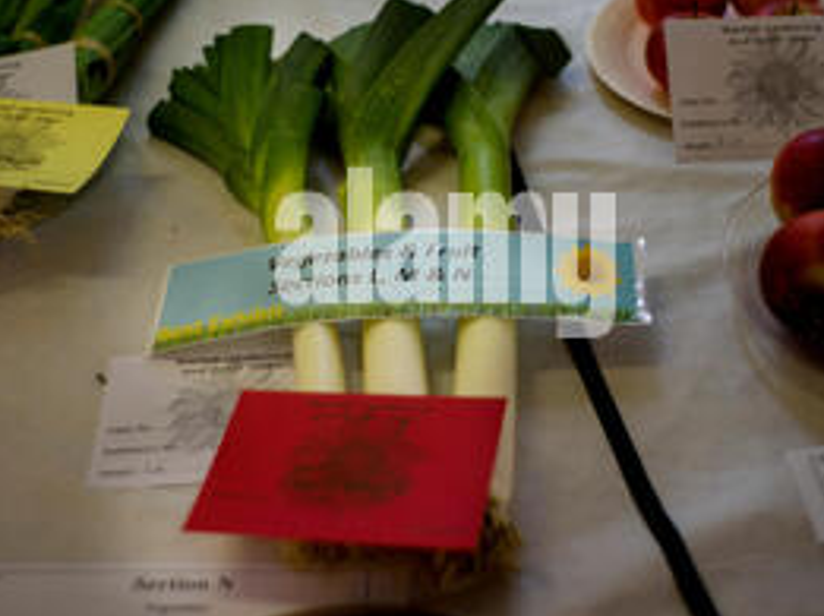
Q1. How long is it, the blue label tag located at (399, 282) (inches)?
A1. Approximately 10.1 inches.

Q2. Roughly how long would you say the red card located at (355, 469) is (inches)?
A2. Approximately 5.2 inches.

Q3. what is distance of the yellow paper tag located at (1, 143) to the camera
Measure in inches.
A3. Approximately 24.4 inches.

